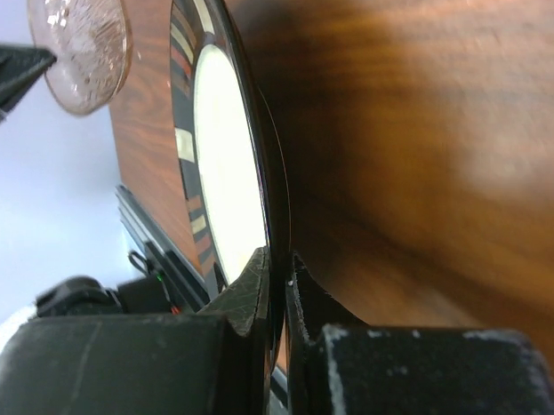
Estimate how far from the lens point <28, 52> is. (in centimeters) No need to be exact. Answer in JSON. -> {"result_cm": 34}
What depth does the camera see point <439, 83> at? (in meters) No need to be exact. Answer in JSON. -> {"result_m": 0.12}
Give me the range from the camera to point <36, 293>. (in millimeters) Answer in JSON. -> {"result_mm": 672}
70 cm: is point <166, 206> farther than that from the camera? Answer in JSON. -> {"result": false}
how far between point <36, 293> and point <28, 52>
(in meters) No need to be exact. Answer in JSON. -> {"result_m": 0.51}
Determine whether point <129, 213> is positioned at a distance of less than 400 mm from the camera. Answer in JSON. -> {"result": false}
